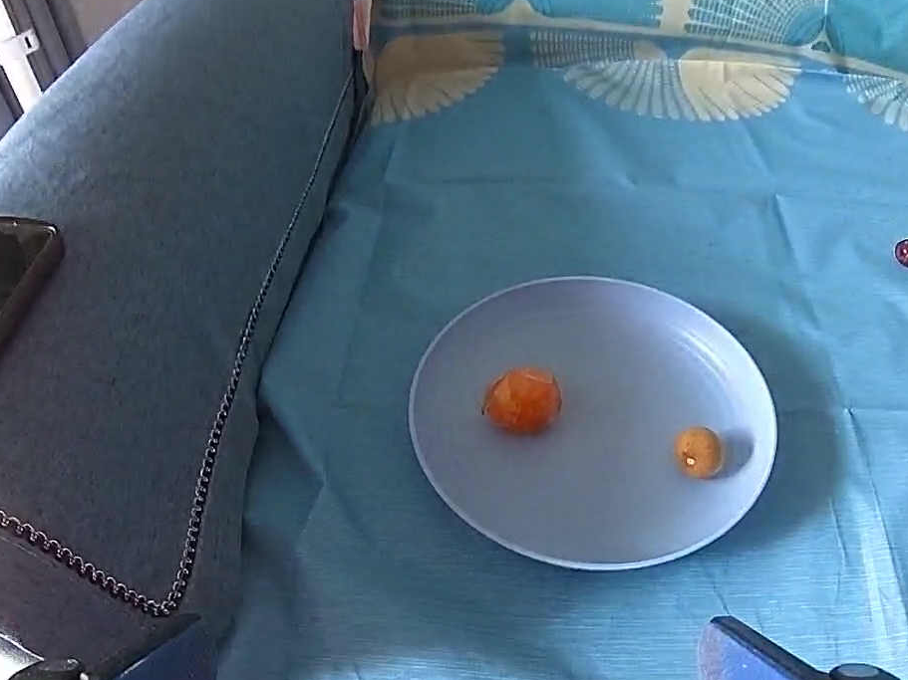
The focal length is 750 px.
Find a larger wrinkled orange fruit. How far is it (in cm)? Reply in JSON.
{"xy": [523, 399], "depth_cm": 38.9}
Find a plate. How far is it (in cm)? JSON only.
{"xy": [588, 529], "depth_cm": 36.3}
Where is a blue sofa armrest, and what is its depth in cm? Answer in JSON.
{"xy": [154, 295], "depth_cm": 33.0}
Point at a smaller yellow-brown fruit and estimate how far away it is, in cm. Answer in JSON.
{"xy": [698, 449], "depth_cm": 37.0}
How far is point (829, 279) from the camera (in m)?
0.476
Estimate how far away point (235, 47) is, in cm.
44.9
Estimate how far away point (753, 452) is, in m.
0.374
